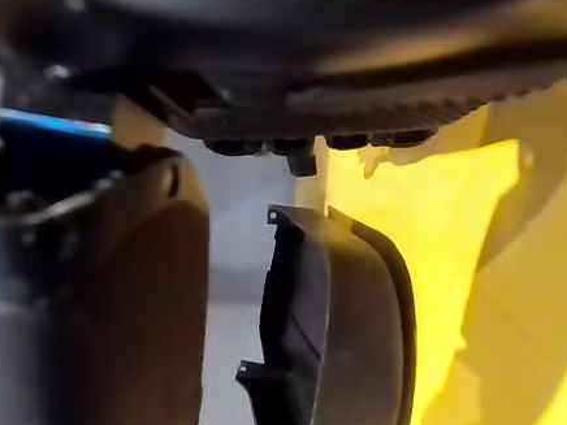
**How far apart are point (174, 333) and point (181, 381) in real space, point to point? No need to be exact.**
Somewhere around 10 millimeters.

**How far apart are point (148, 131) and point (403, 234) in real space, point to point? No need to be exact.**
Somewhere around 134 millimeters.

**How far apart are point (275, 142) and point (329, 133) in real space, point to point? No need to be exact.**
Somewhere around 27 millimeters.

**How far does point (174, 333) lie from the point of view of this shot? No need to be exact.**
I'd say 62 millimeters.

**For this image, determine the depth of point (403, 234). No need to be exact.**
It's about 169 millimeters away.

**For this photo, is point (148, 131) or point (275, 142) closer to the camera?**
Point (148, 131).

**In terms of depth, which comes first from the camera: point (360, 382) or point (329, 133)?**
Point (329, 133) is closer to the camera.

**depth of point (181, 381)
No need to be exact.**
It's 66 millimeters away.

